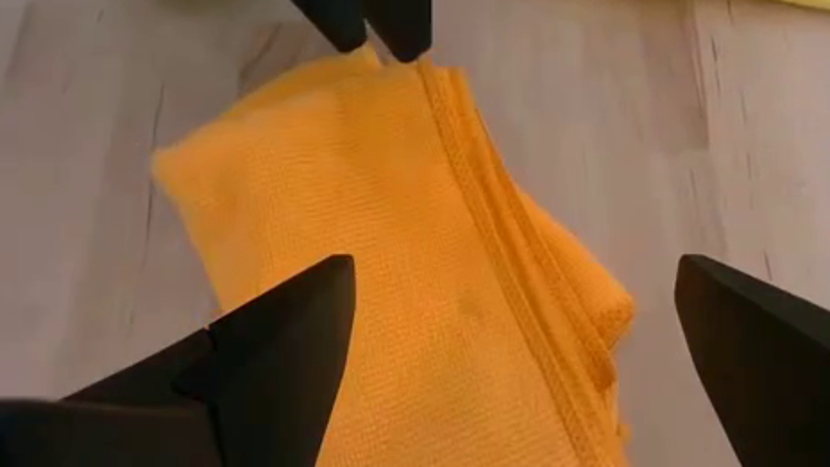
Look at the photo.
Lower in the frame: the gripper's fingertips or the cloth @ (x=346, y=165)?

The gripper's fingertips.

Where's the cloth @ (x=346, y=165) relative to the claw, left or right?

Left.

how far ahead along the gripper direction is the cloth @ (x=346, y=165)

80 millimetres.

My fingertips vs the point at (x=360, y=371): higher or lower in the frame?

Higher.

